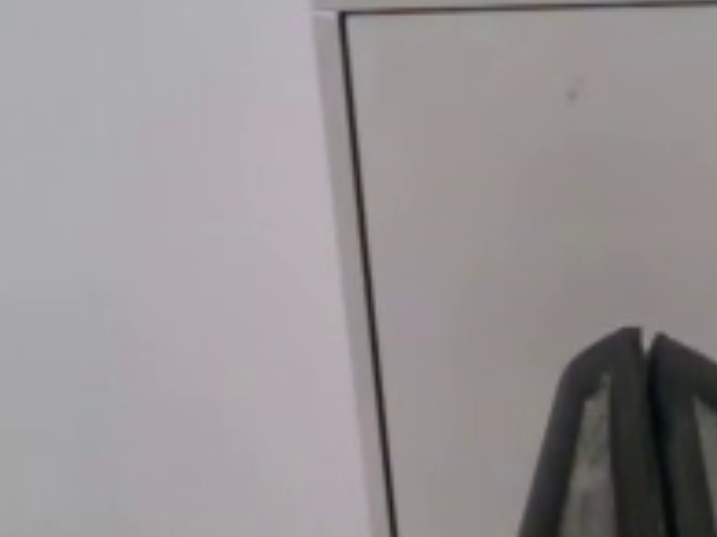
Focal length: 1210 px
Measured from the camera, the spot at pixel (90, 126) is 84 cm away.
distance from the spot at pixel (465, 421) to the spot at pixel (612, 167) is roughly 15 cm
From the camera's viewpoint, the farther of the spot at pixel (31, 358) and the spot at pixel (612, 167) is the spot at pixel (31, 358).
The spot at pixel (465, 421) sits 58 cm from the camera.
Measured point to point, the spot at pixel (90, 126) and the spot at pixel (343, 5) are 42 cm apart.
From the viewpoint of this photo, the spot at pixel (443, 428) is 58 cm away.
